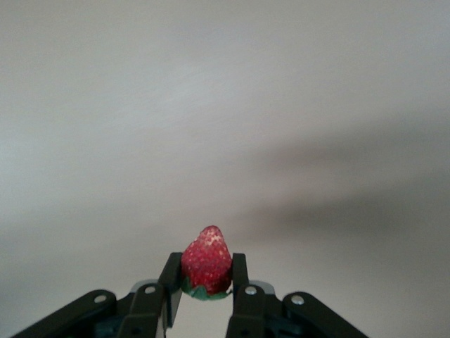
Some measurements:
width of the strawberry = 2.7 cm
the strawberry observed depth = 14.3 cm
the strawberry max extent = 3.8 cm
